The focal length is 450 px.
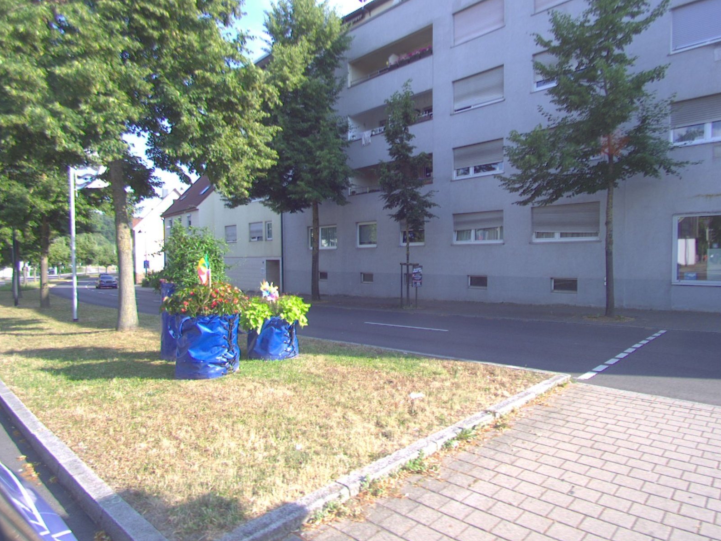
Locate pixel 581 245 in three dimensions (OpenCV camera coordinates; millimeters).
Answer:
(7681, -853, 15343)

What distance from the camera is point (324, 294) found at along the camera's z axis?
25.8 m

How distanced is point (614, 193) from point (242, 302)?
13316 mm

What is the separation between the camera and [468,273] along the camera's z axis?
18763 mm

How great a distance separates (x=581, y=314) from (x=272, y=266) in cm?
2139

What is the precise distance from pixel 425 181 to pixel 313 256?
6.53 meters

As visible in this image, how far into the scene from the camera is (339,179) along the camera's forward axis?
19.0 m

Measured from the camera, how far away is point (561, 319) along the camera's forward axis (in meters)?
13.1

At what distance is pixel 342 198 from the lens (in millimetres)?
21392

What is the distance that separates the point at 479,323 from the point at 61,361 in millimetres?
9930

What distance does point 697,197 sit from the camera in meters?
12.8

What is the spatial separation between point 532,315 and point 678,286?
4.32 m

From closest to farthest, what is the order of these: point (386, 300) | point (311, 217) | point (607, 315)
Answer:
point (607, 315), point (386, 300), point (311, 217)

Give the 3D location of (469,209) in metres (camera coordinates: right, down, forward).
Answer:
(4.56, -2.45, 18.56)

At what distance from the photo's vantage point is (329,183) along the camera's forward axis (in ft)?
65.6

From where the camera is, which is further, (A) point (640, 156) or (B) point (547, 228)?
(B) point (547, 228)

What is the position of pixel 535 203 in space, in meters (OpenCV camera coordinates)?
(6.52, -2.41, 16.51)

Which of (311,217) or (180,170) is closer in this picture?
(180,170)

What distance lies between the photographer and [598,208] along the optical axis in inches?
591

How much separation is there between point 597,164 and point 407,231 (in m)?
9.76

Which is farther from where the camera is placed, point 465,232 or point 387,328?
point 465,232

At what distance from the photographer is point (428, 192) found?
20192 mm

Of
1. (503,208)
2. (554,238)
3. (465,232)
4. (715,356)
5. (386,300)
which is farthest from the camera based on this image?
(386,300)
